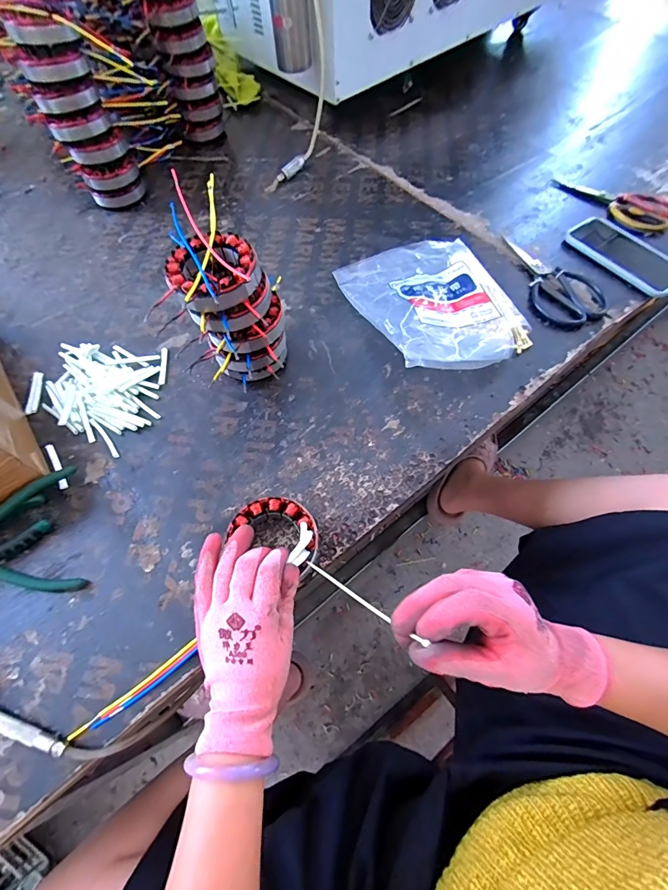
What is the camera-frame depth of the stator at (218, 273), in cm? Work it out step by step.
Opposite edges: (164, 273), (260, 273)
Real size parallel to the image plane ~ 9.3 cm
Size in pixels = 260 - 164 = 96 px
Focal length ~ 390 px
Depth = focal length * real size / size in pixels = 390 * 9.3 / 96 = 37.8 cm
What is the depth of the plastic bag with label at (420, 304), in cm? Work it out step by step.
Opposite edges: (333, 271), (531, 345)
Real size parallel to the image plane ~ 28.3 cm
Size in pixels = sqrt((531 - 333)**2 + (345 - 271)**2) = 211 px
Depth = focal length * real size / size in pixels = 390 * 28.3 / 211 = 52.3 cm
